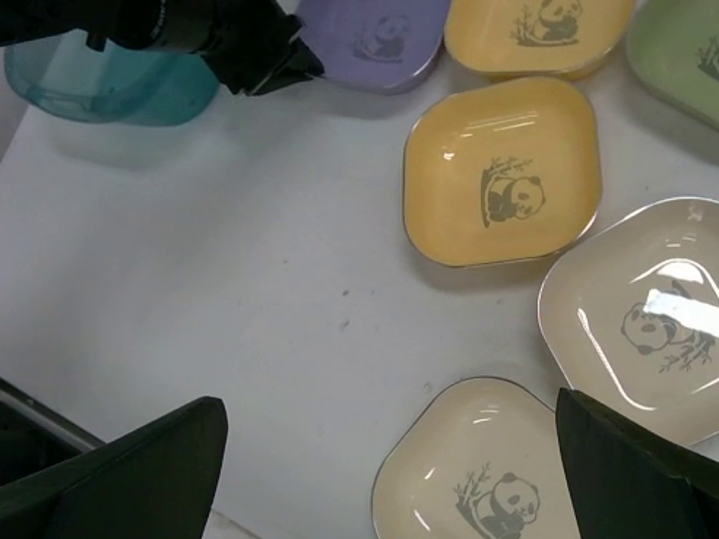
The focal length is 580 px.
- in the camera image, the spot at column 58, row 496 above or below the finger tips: below
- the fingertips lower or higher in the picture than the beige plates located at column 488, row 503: higher
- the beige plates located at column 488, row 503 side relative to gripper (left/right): right
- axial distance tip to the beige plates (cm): 8
